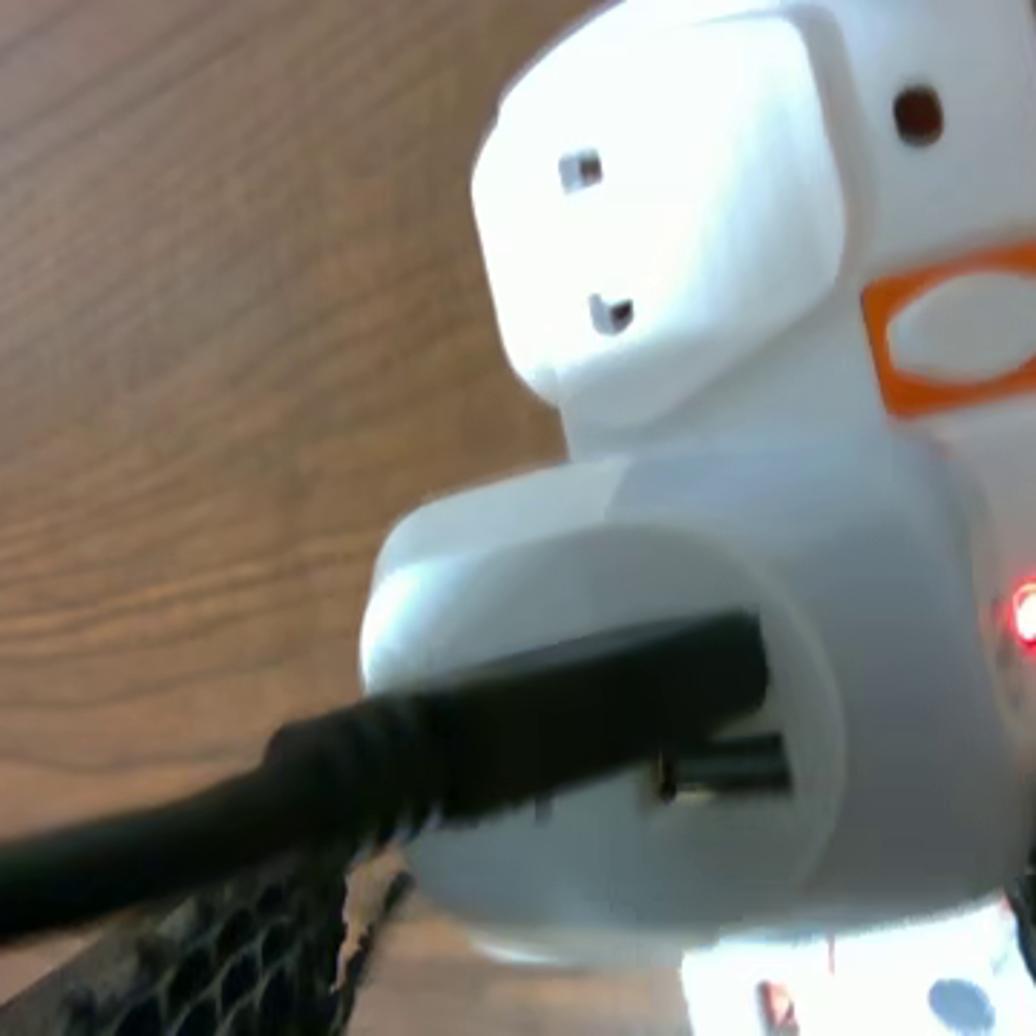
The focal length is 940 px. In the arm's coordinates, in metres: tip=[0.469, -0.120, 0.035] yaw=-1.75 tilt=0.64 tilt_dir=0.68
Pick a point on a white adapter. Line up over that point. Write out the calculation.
White adapter: at (818, 533)
Going straight down, the gripper lands at: (639, 856)
Offset right in the picture: about 0.021 m
Offset up in the picture: about 0.034 m
Picture right, in the arm's axes = (cos(yaw), sin(yaw)) = (cos(-1.75), sin(-1.75)) = (-0.178, -0.984)
Picture up, in the arm's axes = (-sin(yaw), cos(yaw)) = (0.984, -0.178)
Move = offset right * picture right + offset up * picture up = 0.021 * (-0.178, -0.984) + 0.034 * (0.984, -0.178) = (0.030, -0.027) m
Goal = tip + move = (0.469, -0.120) + (0.030, -0.027) = (0.499, -0.147) m
Distance to move = sqrt(0.030^2 + (-0.027)^2) = 0.040 m
Lined up before moving (within 0.02 m)? 0.040 >= 0.02, so no
